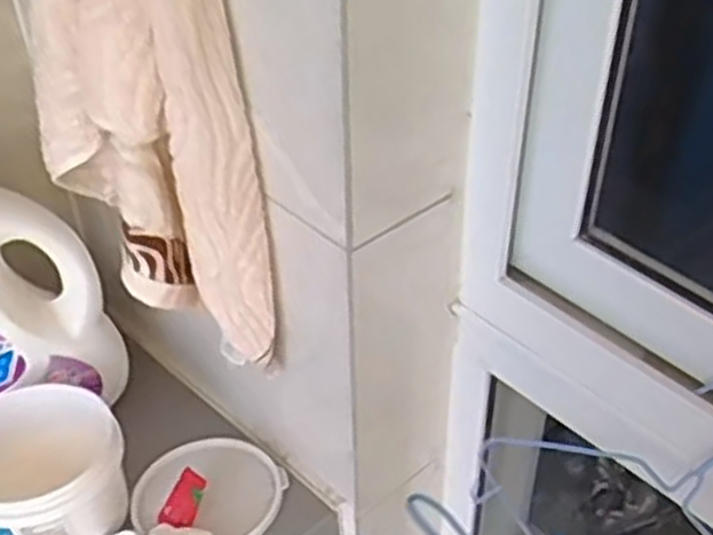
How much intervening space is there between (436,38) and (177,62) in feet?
0.53

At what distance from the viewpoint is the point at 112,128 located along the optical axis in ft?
1.90

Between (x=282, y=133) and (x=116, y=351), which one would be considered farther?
(x=116, y=351)

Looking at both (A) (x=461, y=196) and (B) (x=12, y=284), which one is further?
(B) (x=12, y=284)

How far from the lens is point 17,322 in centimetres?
77.7

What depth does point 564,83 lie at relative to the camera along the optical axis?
567mm

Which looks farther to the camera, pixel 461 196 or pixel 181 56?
pixel 461 196

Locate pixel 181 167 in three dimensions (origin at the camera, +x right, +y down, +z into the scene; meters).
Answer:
(-0.109, -0.062, 0.596)

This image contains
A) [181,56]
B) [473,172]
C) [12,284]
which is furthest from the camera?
[12,284]

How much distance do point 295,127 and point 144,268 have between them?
0.495 ft

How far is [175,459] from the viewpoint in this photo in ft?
2.63

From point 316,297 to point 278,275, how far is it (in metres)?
0.04

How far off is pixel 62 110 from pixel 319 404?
0.30 m

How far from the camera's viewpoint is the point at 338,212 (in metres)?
0.59

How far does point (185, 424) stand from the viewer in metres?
0.89

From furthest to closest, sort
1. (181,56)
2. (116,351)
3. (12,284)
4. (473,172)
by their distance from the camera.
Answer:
(116,351)
(12,284)
(473,172)
(181,56)

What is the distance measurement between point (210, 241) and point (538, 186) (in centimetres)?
22.8

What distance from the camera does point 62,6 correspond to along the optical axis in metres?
0.56

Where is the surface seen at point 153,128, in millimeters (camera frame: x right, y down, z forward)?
(-123, -85, 588)

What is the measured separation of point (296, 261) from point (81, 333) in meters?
0.27

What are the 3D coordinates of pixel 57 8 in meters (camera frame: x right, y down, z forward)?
(-0.168, -0.147, 0.557)

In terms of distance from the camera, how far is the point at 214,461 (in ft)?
2.63

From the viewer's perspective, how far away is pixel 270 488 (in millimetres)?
782
